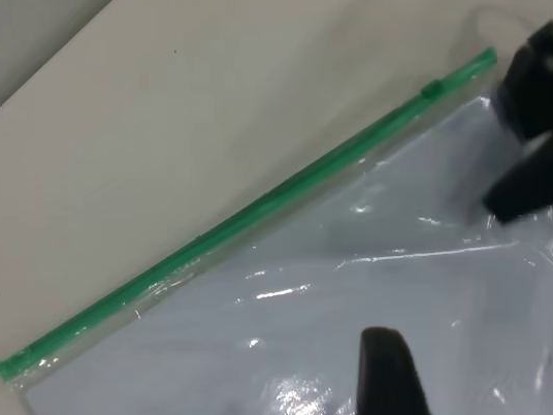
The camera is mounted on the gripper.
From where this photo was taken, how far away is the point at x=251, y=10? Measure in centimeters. Roughly 40.6 cm.
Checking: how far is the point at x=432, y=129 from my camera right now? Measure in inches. I'd say 15.4 in.
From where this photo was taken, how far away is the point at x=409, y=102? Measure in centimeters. Approximately 39.5 cm.
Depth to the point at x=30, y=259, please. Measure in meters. The point at x=30, y=259 sits about 0.366 m away.
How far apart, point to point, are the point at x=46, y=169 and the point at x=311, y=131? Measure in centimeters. Just about 16.1 cm.
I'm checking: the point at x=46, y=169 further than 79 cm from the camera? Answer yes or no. no
